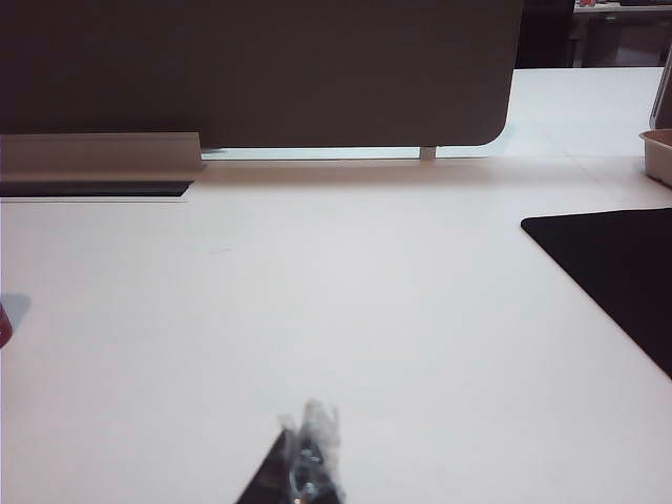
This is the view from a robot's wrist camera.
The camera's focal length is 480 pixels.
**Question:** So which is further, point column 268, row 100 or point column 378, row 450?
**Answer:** It's point column 268, row 100.

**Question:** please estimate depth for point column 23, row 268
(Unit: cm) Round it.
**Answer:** 46 cm from the camera.

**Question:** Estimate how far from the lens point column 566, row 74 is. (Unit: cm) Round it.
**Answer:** 126 cm from the camera.

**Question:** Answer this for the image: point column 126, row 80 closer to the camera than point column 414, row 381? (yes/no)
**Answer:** No

